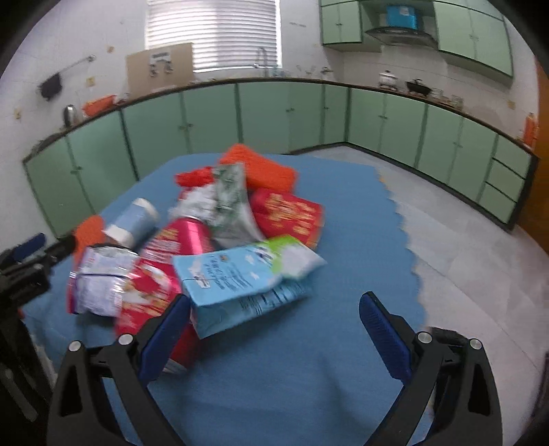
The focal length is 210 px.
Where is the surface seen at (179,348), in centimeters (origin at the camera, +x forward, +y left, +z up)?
(12.5, 6.9, -8.3)

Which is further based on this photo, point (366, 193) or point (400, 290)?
point (366, 193)

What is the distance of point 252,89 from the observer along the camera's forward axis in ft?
4.455

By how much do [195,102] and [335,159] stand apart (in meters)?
1.376

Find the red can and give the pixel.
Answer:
(174, 251)

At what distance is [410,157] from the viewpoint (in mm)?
1660

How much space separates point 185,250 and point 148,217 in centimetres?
11.4

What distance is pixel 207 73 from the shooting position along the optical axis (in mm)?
1486

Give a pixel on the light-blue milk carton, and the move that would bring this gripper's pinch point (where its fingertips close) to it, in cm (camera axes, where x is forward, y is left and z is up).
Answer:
(240, 276), offset (0.9, 2.4, 0.8)

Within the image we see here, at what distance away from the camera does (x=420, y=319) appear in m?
0.153

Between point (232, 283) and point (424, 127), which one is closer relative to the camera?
point (232, 283)

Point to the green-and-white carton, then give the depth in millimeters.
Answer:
(230, 206), 225 millimeters

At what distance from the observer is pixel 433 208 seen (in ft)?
4.023

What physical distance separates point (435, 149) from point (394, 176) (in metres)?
0.515

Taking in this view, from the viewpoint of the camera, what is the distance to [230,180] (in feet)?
0.850

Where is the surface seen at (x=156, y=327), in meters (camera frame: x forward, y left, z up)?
(0.073, 0.051, -0.040)

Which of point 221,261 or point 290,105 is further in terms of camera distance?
point 290,105

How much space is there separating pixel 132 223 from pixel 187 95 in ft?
4.547

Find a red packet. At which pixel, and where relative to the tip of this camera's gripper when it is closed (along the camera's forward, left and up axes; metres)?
(288, 214), offset (0.108, -0.014, 0.058)

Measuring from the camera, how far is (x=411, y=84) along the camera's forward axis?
1.365 metres

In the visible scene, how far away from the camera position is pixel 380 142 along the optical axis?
1881 mm
